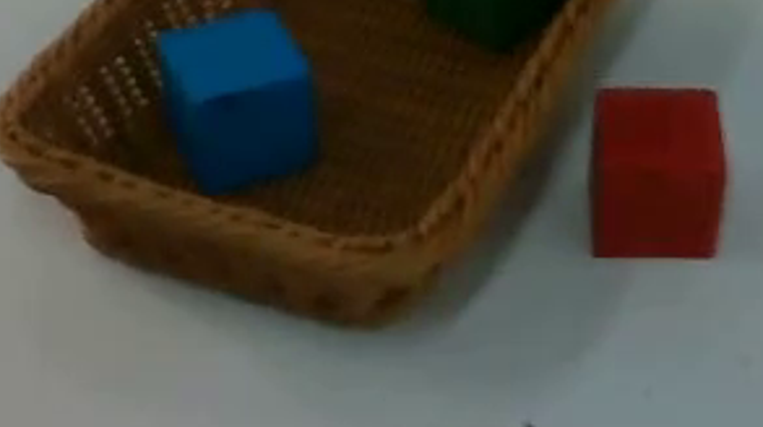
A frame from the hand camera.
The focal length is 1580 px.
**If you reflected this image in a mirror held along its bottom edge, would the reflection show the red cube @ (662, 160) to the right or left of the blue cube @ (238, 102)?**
right

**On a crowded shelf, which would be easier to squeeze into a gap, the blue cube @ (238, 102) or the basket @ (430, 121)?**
the blue cube

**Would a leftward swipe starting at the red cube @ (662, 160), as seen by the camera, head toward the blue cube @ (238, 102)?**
yes

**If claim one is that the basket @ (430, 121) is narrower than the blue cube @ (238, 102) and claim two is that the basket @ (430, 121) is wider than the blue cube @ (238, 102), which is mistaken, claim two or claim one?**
claim one

